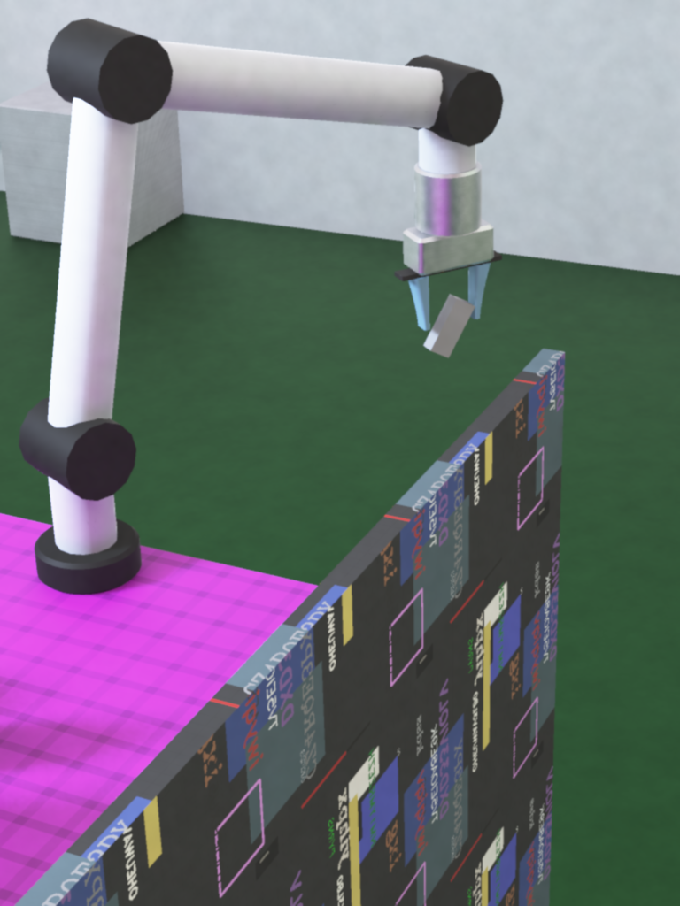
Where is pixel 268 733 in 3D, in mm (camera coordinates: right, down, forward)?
(-45, 179, 1202)

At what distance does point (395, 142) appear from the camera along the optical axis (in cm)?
442.3

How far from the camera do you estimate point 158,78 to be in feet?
5.51

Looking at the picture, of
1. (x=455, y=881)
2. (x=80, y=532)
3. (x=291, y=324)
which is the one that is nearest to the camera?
(x=455, y=881)

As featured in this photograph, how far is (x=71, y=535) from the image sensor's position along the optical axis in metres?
1.82

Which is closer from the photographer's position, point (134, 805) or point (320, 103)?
point (134, 805)

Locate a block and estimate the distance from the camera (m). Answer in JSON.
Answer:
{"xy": [449, 326], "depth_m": 2.078}

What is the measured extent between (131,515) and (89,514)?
1.52 m

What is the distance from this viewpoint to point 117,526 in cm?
188.1

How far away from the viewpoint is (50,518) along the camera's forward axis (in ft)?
10.91

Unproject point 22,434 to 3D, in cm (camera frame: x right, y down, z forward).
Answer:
(-30.6, -1.7, 181.4)

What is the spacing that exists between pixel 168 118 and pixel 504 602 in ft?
10.49

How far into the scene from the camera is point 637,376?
12.447 ft

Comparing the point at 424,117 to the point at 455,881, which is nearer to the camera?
the point at 455,881

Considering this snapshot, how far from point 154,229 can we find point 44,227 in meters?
0.27

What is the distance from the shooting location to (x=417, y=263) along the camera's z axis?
2017 millimetres

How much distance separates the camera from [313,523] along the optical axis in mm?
3284

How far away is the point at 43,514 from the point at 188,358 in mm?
700
